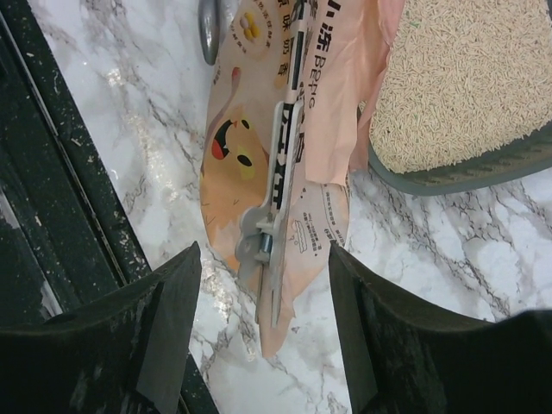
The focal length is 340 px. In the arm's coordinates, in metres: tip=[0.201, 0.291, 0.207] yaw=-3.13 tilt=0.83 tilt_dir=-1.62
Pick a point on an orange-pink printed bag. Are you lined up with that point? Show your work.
Orange-pink printed bag: pixel (249, 147)
Going straight down, the gripper lands at: (262, 241)
Gap right in the picture ≈ -0.007 m
Gap up in the picture ≈ 0.057 m
Picture right, in the arm's axes = (cos(yaw), sin(yaw)) = (cos(-3.13), sin(-3.13)) = (-1.000, -0.012)
Picture up, in the arm's axes = (-sin(yaw), cos(yaw)) = (0.012, -1.000)
Move = gap right × picture right + gap up × picture up = -0.007 × (-1.000, -0.012) + 0.057 × (0.012, -1.000) = (0.008, -0.057) m
Goal = tip + move = (0.201, 0.291) + (0.008, -0.057) = (0.209, 0.234) m
Length of the move = √(0.008² + (-0.057)²) = 0.058 m
Lined up (within 0.02 m)? 0.058 ≥ 0.02, so no
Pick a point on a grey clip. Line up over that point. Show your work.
Grey clip: pixel (273, 203)
Going straight down, the gripper lands at: (262, 241)
Gap right in the picture ≈ 0.006 m
Gap up in the picture ≈ 0.021 m
Picture right, in the arm's axes = (cos(yaw), sin(yaw)) = (cos(-3.13), sin(-3.13)) = (-1.000, -0.012)
Picture up, in the arm's axes = (-sin(yaw), cos(yaw)) = (0.012, -1.000)
Move = gap right × picture right + gap up × picture up = 0.006 × (-1.000, -0.012) + 0.021 × (0.012, -1.000) = (-0.006, -0.021) m
Goal = tip + move = (0.201, 0.291) + (-0.006, -0.021) = (0.195, 0.270) m
Length of the move = √((-0.006)² + (-0.021)²) = 0.022 m
Already lined up (within 0.02 m)? 0.022 ≥ 0.02, so no
